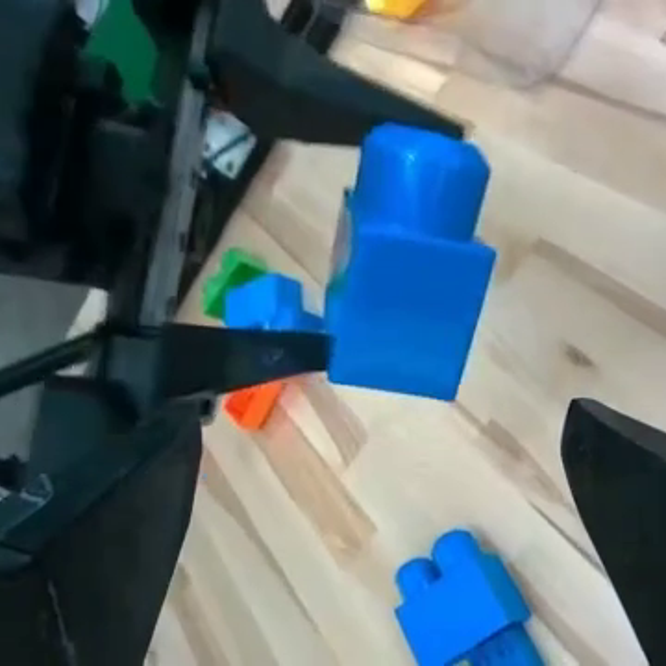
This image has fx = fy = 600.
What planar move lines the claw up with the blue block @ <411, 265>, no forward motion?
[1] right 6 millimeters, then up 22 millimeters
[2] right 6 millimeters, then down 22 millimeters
1
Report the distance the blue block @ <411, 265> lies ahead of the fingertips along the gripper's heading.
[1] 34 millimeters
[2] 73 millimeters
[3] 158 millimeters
1
